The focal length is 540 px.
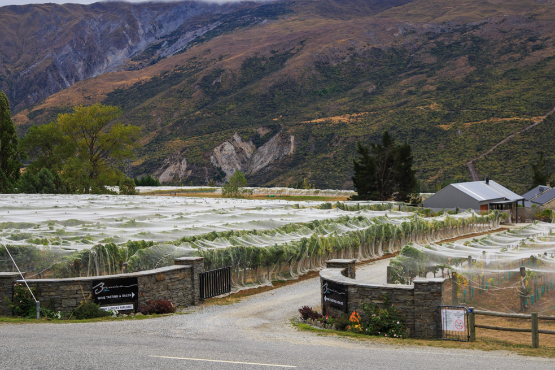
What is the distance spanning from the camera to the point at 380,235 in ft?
98.8

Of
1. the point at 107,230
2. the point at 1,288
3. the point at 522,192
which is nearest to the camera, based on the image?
the point at 1,288

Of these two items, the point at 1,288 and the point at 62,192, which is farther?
the point at 62,192

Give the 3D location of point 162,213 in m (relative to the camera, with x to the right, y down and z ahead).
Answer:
(-6.91, 1.75, 33.13)

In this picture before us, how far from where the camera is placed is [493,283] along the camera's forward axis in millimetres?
15128

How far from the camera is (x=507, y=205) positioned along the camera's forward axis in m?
50.7

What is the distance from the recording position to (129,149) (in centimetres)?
6954

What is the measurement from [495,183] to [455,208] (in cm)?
924

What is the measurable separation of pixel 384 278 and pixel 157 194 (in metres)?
57.8

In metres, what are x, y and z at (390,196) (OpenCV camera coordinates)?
(12.15, 1.22, 57.61)

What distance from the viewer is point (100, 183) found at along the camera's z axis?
6275 centimetres

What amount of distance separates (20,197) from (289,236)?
28.0m

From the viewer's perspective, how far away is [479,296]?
1496 centimetres

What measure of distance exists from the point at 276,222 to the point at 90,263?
12.3 meters

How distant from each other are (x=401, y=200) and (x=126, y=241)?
4020 centimetres

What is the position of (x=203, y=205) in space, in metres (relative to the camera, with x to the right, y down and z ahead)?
(-5.51, 1.54, 41.07)

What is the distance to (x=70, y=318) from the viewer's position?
1443cm

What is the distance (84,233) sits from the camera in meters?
23.1

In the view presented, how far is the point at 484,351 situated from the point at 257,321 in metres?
6.23

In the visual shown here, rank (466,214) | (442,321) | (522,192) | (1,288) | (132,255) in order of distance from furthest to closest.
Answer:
(522,192)
(466,214)
(132,255)
(1,288)
(442,321)

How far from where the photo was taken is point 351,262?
1635 cm
